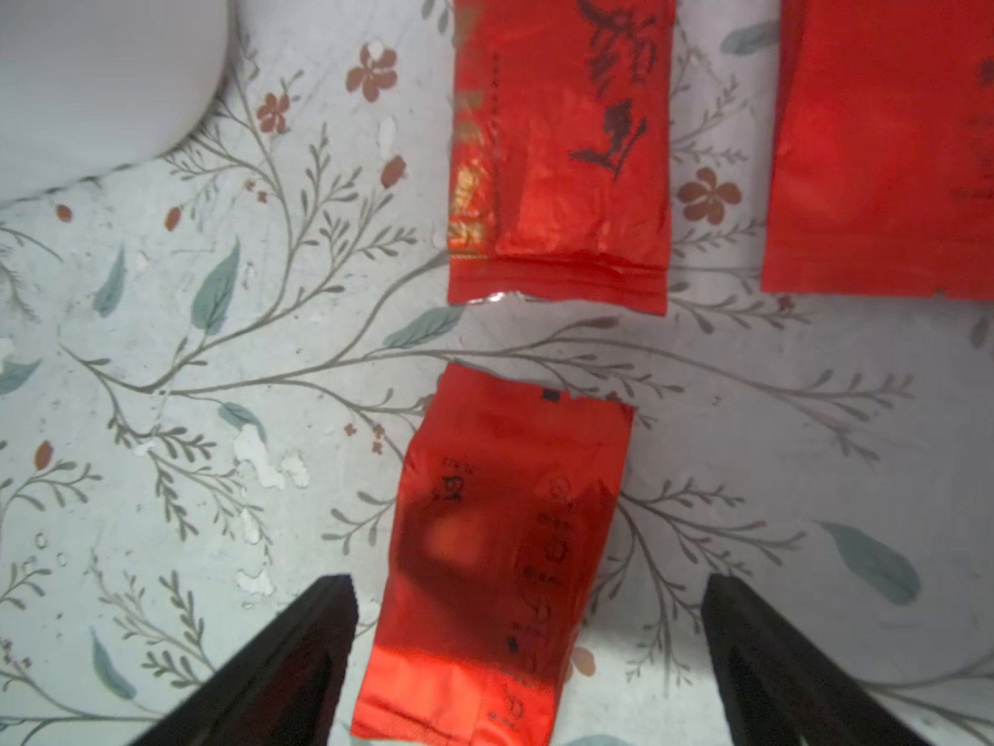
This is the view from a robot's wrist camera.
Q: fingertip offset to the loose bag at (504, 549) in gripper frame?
Left by 7 millimeters, up by 3 millimeters and forward by 11 millimeters.
